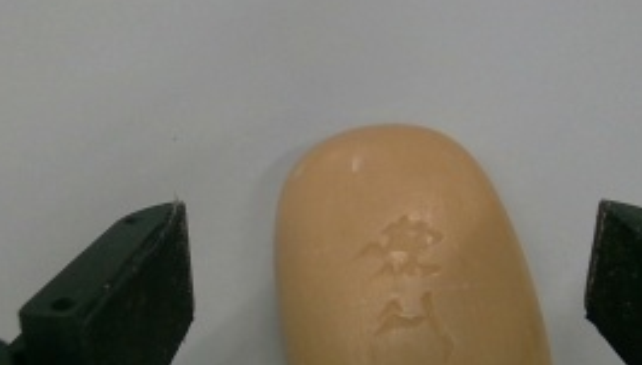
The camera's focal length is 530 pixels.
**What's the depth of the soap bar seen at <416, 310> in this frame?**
Around 10.7cm.

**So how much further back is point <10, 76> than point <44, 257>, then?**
Around 2.7cm.

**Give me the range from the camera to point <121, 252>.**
Around 7.8cm.

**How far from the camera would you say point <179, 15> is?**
Around 17.7cm.

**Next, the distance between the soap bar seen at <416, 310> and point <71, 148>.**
Around 11.1cm.

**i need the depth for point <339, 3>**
Around 17.7cm.

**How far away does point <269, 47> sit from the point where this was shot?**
Around 17.0cm.

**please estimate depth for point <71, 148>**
Around 15.6cm.

